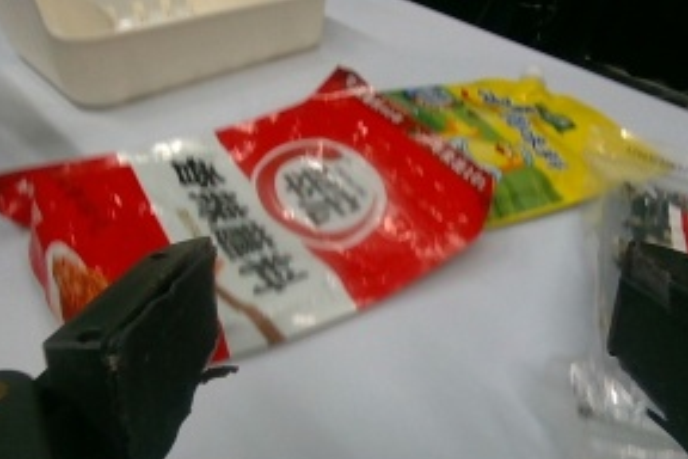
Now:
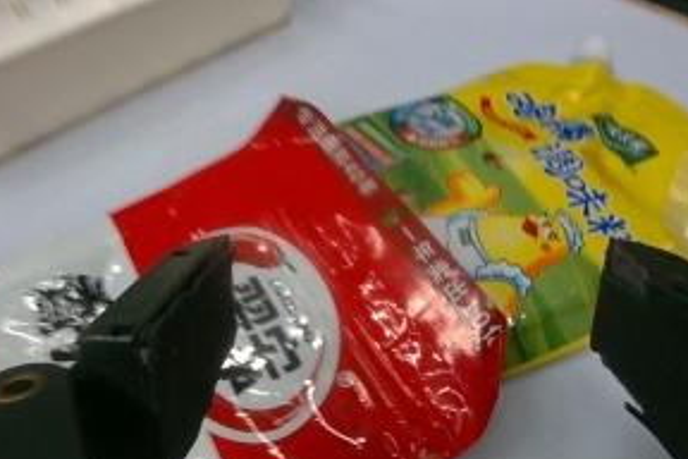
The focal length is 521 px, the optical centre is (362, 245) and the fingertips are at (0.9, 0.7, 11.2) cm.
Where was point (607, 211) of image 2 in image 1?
[547, 147]
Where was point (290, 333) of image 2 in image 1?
[350, 193]
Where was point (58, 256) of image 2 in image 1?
[183, 149]
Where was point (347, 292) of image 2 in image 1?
[388, 173]
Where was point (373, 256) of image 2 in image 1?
[405, 154]
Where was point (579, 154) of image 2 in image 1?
[527, 118]
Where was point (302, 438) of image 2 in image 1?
[362, 247]
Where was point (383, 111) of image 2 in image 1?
[398, 89]
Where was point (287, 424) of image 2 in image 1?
[352, 240]
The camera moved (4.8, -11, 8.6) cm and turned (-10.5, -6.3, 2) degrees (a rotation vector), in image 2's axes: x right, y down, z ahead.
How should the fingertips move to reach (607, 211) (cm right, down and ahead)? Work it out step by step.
Same point in image 1: (547, 147)
Lens distortion: small
Without the rotation = (547, 147) rotated by (10.5, 6.3, -2) degrees = (622, 27)
Parallax in y = 27 − 211 = -184 px
Pixels from centre = 27 − 245 = -218 px
Depth = (focal length × move down − pixels from centre × move ahead) ÷ parallax = (521 × (-11) − (-218) × 8.6) ÷ (-184) = (-5731 − (-1874.8)) ÷ (-184) = -3856.2 ÷ (-184) = 21.0 cm
Right of the camera = (x − centre x) × depth ÷ focal length = (607 − 362) × 21.0 ÷ 521 = 9.9 cm
Down from the camera = (y − centre y) × depth ÷ focal length = (211 − 245) × 21.0 ÷ 521 = -1.4 cm
Offset = (right, down, depth) − fingertips = (9.9, -1.4, 21.0) − (0.9, 0.7, 11.2) = (9.0, -2.1, 9.8) cm
Would closing now pinch that exact spot? no
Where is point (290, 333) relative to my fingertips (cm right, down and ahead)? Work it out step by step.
Same point in image 1: (350, 193)
Lens distortion: small
Without the rotation = (350, 193) rotated by (10.5, 6.3, -2) degrees = (405, 93)
Parallax in y = 93 − 333 = -240 px
Pixels from centre = 93 − 245 = -152 px
Depth = (focal length × move down − pixels from centre × move ahead) ÷ parallax = (521 × (-11) − (-152) × 8.6) ÷ (-240) = (-5731 − (-1307.2)) ÷ (-240) = -4423.8 ÷ (-240) = 18.4 cm
Right of the camera = (x − centre x) × depth ÷ focal length = (290 − 362) × 18.4 ÷ 521 = -2.5 cm
Down from the camera = (y − centre y) × depth ÷ focal length = (333 − 245) × 18.4 ÷ 521 = 3.1 cm
Offset = (right, down, depth) − fingertips = (-2.5, 3.1, 18.4) − (0.9, 0.7, 11.2) = (-3.4, 2.4, 7.2) cm
Would closing now pinch that exact spot? no
